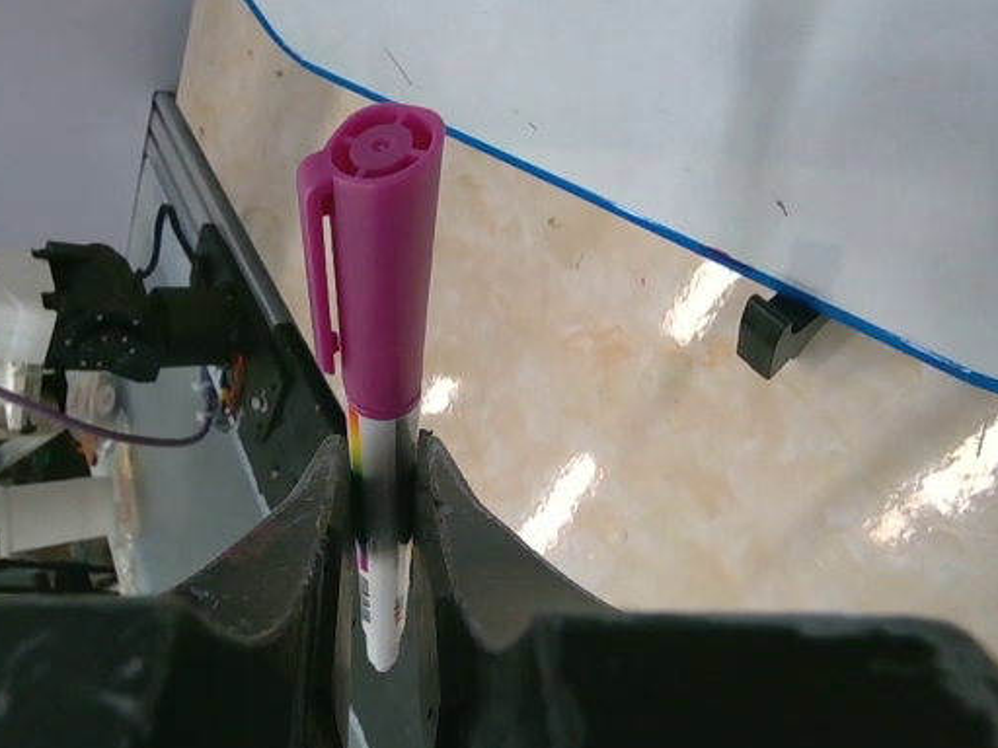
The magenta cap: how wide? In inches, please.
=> 0.5 inches
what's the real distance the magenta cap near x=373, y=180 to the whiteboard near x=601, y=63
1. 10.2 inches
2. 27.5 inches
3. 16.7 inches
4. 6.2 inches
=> 4
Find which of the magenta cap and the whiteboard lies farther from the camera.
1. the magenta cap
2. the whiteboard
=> 2
